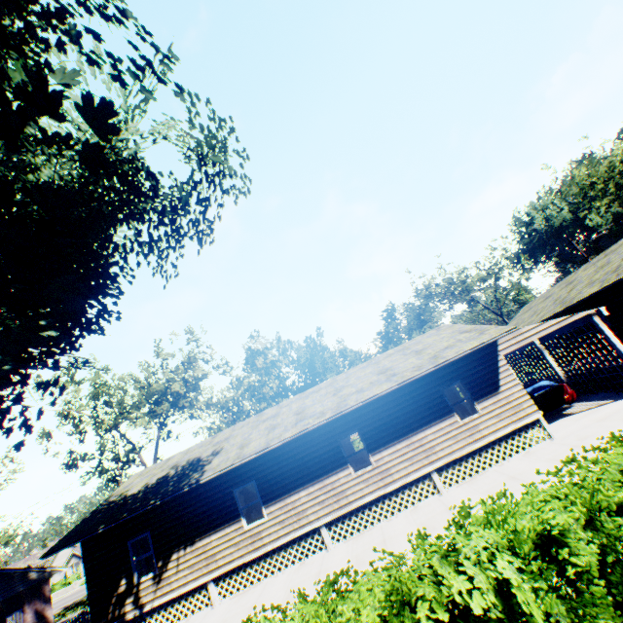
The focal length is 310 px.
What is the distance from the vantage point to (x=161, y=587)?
41.7 ft

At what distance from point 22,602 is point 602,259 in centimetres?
4424

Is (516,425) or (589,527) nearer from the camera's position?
(589,527)

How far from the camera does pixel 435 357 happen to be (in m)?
13.8

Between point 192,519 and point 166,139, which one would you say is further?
point 192,519

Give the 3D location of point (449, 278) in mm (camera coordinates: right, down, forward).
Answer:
(21598, -5113, 48844)

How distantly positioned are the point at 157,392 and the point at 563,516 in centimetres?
3249

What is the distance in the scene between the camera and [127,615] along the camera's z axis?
12539 millimetres

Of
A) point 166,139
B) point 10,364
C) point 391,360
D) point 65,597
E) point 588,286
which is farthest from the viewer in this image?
point 65,597

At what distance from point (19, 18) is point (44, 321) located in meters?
6.90

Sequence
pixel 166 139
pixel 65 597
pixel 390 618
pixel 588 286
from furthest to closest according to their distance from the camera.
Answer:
pixel 65 597 > pixel 588 286 > pixel 166 139 > pixel 390 618

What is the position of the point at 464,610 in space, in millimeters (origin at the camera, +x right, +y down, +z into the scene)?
(1580, 3086, 3211)

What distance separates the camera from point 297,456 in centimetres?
1361

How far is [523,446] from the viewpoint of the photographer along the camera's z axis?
12.7 meters

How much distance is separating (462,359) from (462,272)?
3931 centimetres

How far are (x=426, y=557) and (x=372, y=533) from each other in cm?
951

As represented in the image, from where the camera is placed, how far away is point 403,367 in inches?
575

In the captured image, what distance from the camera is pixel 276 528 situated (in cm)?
1282

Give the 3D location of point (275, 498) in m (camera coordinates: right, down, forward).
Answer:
(-1.50, 7.92, 13.17)

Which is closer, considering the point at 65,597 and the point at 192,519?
the point at 192,519

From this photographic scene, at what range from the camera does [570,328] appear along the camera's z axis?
52.2 feet

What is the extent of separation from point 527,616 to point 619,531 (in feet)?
4.15

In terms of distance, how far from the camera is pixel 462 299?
5225 centimetres
